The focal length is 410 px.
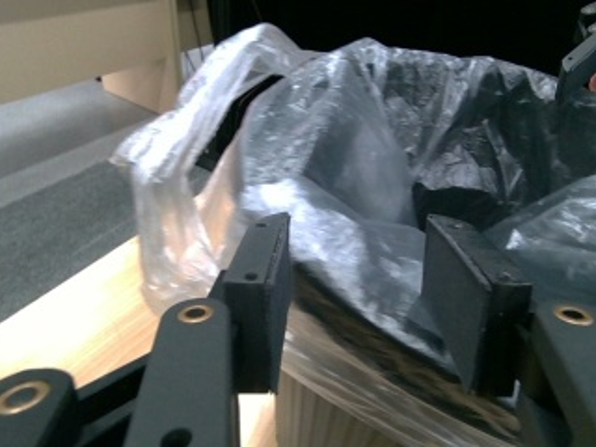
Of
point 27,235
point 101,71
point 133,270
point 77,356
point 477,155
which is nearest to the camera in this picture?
point 477,155

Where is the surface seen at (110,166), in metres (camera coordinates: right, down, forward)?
(-0.781, -0.239, 1.738)

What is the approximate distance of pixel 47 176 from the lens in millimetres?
1657

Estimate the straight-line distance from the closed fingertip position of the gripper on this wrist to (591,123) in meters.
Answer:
0.217

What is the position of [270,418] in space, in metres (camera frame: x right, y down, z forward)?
(-0.022, 0.165, 0.345)

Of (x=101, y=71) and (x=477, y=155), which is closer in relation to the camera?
(x=477, y=155)

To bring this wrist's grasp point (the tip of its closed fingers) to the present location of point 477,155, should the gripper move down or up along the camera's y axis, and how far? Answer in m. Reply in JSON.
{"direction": "up", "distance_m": 0.054}

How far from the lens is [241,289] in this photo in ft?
0.235

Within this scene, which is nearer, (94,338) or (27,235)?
(94,338)

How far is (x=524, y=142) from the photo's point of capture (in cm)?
26.2

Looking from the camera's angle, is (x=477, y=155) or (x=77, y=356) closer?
(x=477, y=155)

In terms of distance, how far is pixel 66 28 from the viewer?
4.801ft

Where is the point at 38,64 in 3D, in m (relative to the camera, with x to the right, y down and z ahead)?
(-0.894, -0.550, 1.440)

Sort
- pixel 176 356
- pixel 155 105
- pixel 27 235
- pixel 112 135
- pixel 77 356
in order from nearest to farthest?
pixel 176 356 → pixel 77 356 → pixel 27 235 → pixel 112 135 → pixel 155 105

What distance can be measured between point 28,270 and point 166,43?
113.2 cm

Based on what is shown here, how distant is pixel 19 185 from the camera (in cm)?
160.5

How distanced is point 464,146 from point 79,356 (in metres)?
0.374

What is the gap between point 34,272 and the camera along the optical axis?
1282mm

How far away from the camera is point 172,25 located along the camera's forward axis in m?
1.821

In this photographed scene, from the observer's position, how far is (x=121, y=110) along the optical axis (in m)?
2.114

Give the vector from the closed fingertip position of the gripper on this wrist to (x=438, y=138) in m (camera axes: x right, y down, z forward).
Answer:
(0.079, -0.065, 0.156)

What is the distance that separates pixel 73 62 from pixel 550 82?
67.13 inches

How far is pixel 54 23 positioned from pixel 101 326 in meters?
1.441

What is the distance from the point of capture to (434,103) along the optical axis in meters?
0.266

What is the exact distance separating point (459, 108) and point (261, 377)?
0.244 m

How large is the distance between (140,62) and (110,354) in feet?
5.575

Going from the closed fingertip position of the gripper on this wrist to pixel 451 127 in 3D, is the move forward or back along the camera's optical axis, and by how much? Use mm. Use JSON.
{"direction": "forward", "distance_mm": 154}
